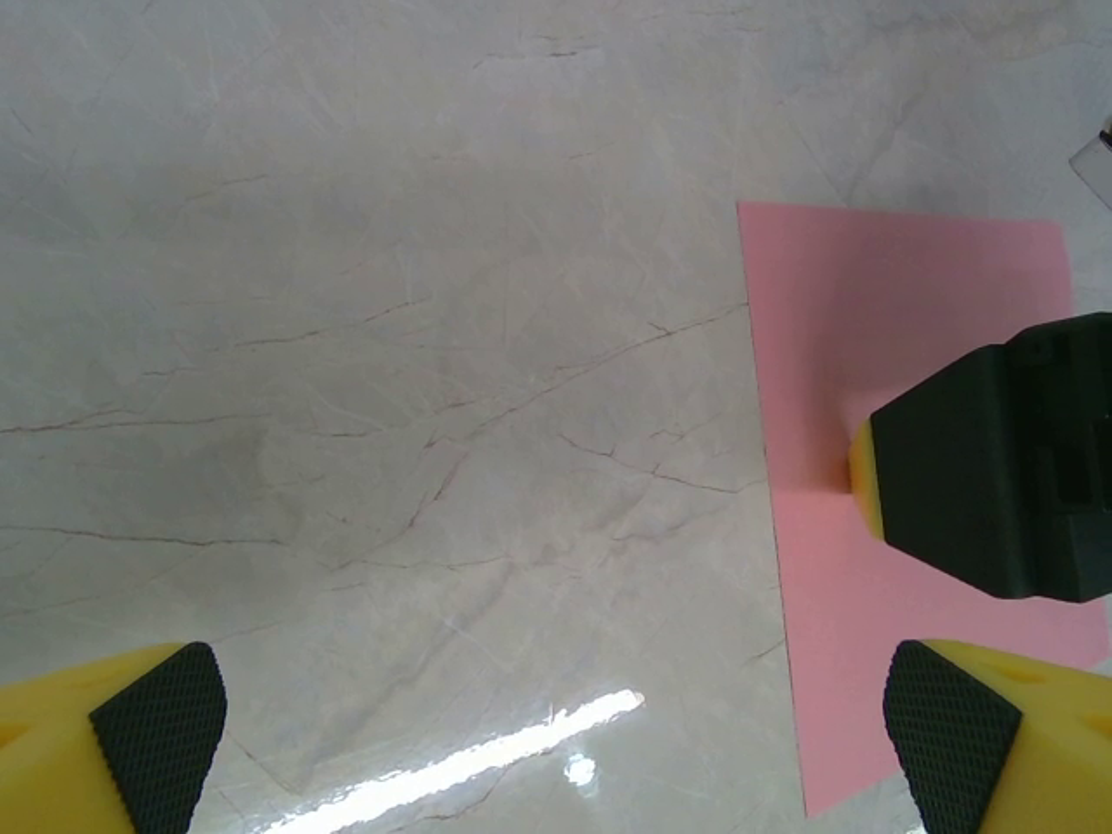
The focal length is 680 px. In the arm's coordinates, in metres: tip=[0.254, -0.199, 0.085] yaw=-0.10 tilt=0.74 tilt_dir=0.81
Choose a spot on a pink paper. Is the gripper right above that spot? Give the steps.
Pink paper: at (866, 299)
Going straight down, the gripper lands at: (399, 606)
Offset right in the picture: about 0.161 m
Offset up in the picture: about 0.090 m
Picture right, in the arm's axes = (cos(yaw), sin(yaw)) = (cos(-0.10), sin(-0.10)) = (0.995, -0.100)
Picture up, in the arm's axes = (-sin(yaw), cos(yaw)) = (0.100, 0.995)
Move = offset right * picture right + offset up * picture up = 0.161 * (0.995, -0.100) + 0.090 * (0.100, 0.995) = (0.169, 0.073) m
Target = tip + move = (0.254, -0.199) + (0.169, 0.073) = (0.423, -0.126) m
Distance to move = sqrt(0.169^2 + 0.073^2) = 0.184 m
Lined up (within 0.02 m)? 0.184 >= 0.02, so no
